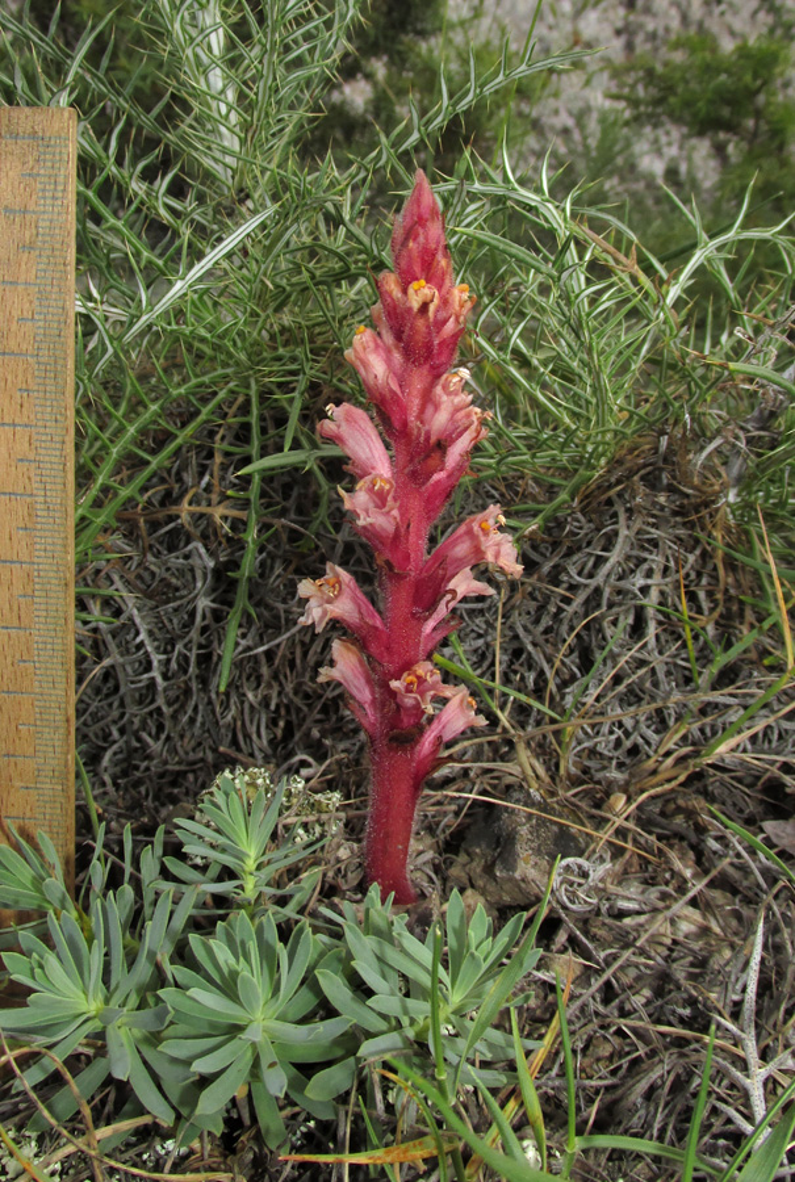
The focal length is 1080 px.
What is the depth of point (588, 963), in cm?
35.7
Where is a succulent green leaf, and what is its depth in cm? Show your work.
Pixel: (350, 1002)
Edges: (317, 972), (381, 1031)
Apparent size = √((381 − 317)² + (1031 − 972)²) = 87 px
True size ≈ 2.4 cm
Distance = focal length × true size ÷ apparent size = 1080 × 2.4 ÷ 87 = 29.8 cm
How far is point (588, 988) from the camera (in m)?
0.36
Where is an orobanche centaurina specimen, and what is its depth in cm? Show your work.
Pixel: (404, 529)
Edges: (398, 902), (419, 172)
Apparent size = √((419 − 398)² + (902 − 172)²) = 730 px
True size ≈ 23.6 cm
Distance = focal length × true size ÷ apparent size = 1080 × 23.6 ÷ 730 = 34.9 cm
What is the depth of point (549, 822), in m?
0.41
